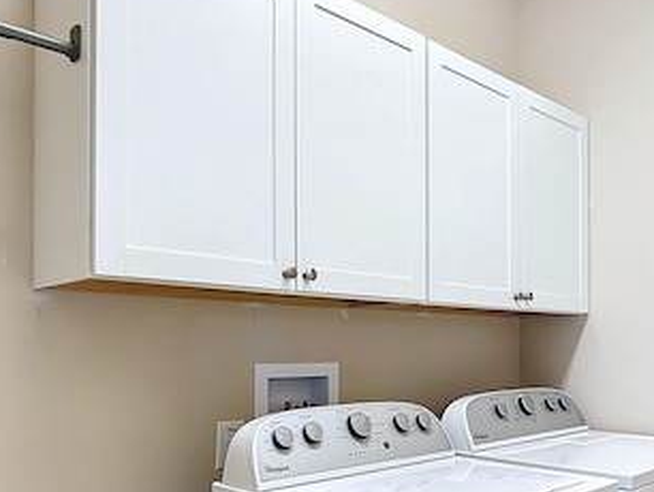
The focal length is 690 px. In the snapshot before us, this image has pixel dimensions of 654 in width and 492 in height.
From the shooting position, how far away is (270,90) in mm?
1557

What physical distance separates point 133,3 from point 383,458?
1.08 m

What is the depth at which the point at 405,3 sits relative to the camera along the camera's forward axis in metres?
2.32

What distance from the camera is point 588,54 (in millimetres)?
2482

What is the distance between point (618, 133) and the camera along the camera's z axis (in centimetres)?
235

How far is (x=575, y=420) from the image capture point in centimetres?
223

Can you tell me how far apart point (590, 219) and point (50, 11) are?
1742 mm

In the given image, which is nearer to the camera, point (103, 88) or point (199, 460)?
point (103, 88)

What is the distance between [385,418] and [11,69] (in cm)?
109

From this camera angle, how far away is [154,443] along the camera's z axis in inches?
64.1

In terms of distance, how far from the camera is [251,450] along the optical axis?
1.43 meters

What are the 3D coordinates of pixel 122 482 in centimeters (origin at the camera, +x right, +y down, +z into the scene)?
(-45, 53, 157)

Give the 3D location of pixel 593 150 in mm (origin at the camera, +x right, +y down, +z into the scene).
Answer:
(955, -337, 2427)

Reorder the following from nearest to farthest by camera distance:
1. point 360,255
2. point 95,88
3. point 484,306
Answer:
1. point 95,88
2. point 360,255
3. point 484,306

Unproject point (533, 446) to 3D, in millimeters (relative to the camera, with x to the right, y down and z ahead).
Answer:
(620, 600, 1958)

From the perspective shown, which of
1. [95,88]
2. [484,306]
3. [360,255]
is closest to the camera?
[95,88]

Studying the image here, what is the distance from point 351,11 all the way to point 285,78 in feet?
0.94

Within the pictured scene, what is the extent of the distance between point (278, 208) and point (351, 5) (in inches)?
21.8

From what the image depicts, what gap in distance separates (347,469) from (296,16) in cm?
101

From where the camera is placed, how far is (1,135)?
1.52m

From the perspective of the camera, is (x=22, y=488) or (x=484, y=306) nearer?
(x=22, y=488)

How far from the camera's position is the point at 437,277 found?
6.07 feet

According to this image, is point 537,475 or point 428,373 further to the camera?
point 428,373
